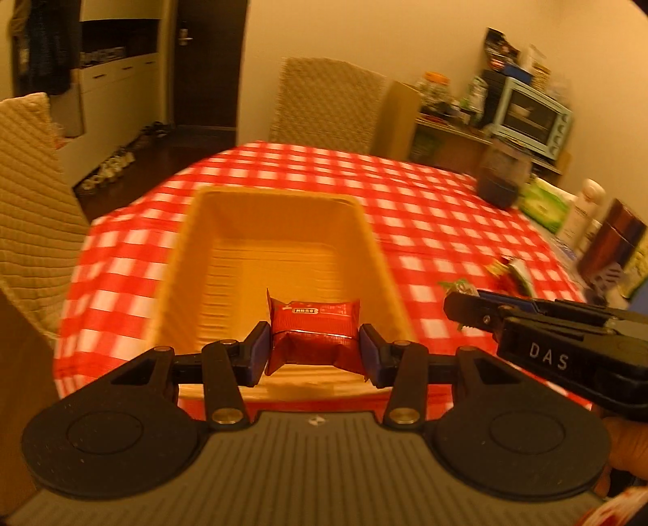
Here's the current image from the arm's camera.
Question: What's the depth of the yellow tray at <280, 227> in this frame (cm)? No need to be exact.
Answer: 40 centimeters

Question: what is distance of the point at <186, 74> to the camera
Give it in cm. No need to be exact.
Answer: 255 centimeters

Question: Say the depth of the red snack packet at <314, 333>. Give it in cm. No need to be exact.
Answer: 14 centimeters

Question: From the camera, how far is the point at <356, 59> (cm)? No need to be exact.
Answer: 121 centimeters

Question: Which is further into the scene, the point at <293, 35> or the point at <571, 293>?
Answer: The point at <293, 35>

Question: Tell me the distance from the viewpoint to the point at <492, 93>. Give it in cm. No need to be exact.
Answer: 109 centimeters

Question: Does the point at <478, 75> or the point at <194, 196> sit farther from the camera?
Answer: The point at <478, 75>

